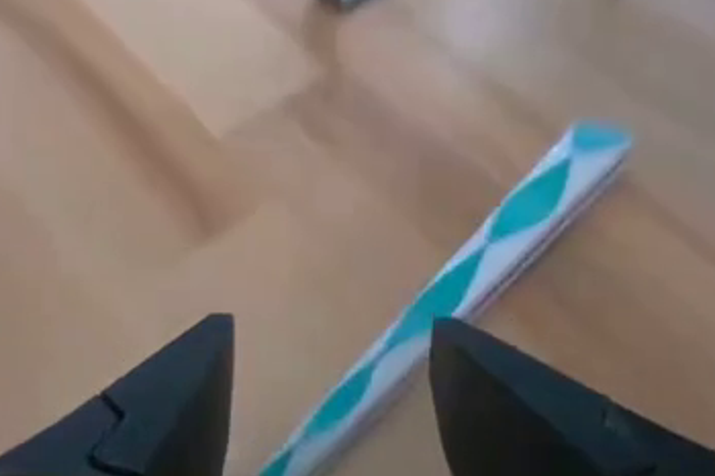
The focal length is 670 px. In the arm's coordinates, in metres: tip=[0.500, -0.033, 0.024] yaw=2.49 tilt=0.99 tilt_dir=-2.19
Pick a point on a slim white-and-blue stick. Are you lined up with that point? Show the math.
Slim white-and-blue stick: at (483, 266)
Spot straight below the gripper: (341, 405)
Error right in the image ~ 0.032 m
Error up in the image ~ 0.028 m
Image right, in the arm's axes = (cos(yaw), sin(yaw)) = (cos(2.49), sin(2.49)) = (-0.795, 0.606)
Image up, in the arm's axes = (-sin(yaw), cos(yaw)) = (-0.606, -0.795)
Move = error right * image right + error up * image up = 0.032 * (-0.795, 0.606) + 0.028 * (-0.606, -0.795) = (-0.042, -0.003) m
Target = tip + move = (0.500, -0.033) + (-0.042, -0.003) = (0.458, -0.036) m
Distance to move = sqrt((-0.042)**2 + (-0.003)**2) = 0.042 m
Lined up (within 0.02 m)? 0.042 >= 0.02, so no
